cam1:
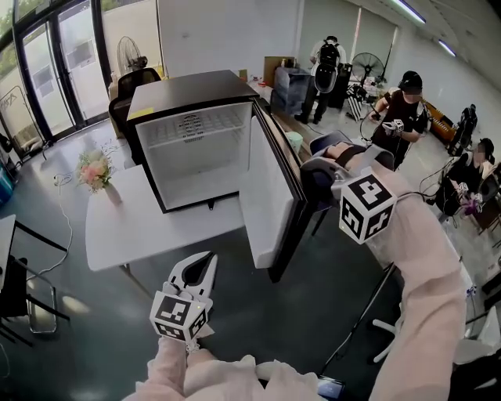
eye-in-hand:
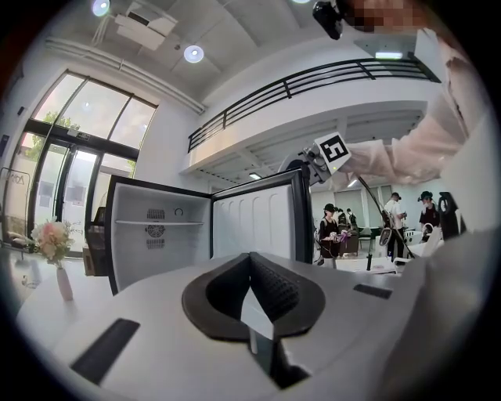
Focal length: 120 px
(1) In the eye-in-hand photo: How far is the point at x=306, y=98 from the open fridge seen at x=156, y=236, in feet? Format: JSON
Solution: {"value_ft": 7.5}
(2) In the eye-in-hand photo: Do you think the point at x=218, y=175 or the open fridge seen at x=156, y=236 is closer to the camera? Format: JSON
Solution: {"value": "open fridge seen at x=156, y=236"}
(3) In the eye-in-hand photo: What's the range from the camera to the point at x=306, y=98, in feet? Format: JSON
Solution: {"value_ft": 4.5}
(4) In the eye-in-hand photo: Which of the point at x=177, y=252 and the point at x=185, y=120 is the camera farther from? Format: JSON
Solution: {"value": "point at x=185, y=120"}
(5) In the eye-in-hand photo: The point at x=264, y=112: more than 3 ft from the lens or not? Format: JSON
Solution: {"value": true}
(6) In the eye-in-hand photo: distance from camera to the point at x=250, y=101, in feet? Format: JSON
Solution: {"value_ft": 7.1}
